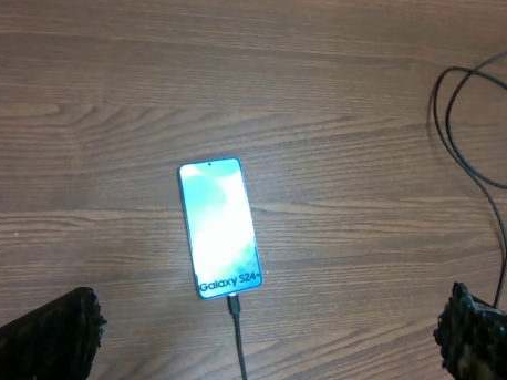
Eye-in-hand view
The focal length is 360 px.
fingers to the phone seen at column 213, row 185 forward along the tool axis	31 centimetres
the phone seen at column 213, row 185 left or right of hand	left
